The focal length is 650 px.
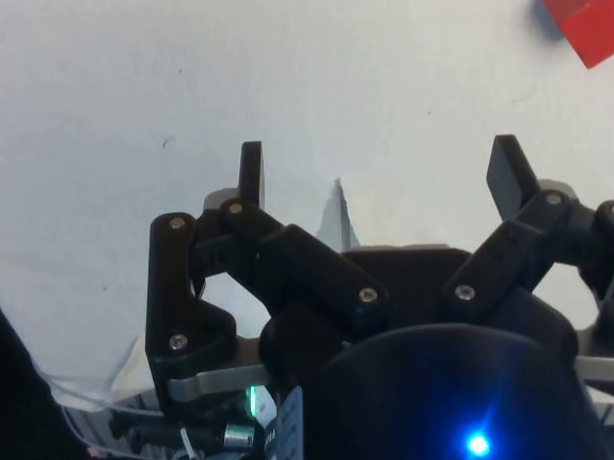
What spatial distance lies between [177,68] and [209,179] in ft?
0.37

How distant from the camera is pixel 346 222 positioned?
0.62 meters

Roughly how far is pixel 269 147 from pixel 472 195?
19.9 cm

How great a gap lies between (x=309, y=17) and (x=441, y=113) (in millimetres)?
142

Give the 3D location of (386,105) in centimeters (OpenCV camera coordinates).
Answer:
(6.5, -10.3, 54.0)

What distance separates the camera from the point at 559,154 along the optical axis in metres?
0.58

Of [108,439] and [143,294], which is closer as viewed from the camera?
[143,294]

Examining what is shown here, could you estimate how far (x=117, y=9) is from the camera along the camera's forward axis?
0.47 m

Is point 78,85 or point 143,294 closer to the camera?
point 78,85

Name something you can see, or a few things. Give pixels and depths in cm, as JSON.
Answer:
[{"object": "cube", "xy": [595, 13], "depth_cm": 43.7}]

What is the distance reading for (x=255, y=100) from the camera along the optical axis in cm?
53.1

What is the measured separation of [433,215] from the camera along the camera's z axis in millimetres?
629

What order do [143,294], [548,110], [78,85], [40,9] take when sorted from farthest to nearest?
[143,294]
[548,110]
[78,85]
[40,9]

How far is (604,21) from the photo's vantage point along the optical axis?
442 mm

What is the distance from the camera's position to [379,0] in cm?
47.7

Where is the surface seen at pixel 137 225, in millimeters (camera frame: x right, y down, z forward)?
(-164, -4, 625)

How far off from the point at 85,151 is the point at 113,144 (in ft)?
0.08

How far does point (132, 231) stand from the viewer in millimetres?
631
